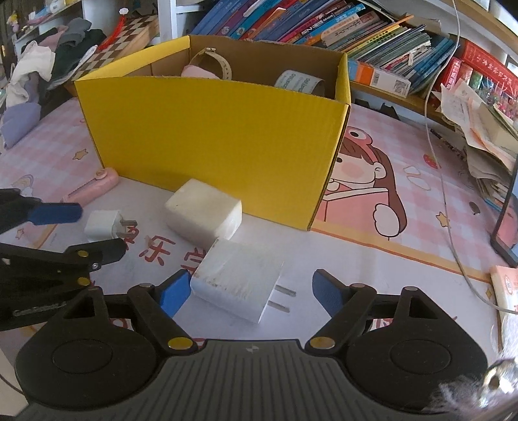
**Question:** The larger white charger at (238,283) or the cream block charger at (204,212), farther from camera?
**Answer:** The cream block charger

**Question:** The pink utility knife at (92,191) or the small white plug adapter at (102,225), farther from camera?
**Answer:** The pink utility knife

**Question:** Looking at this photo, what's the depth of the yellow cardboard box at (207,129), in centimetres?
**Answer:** ~16 cm

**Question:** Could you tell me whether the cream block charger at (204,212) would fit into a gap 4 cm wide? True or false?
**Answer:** False

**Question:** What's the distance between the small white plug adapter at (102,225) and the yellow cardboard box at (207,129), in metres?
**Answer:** ~0.11 m

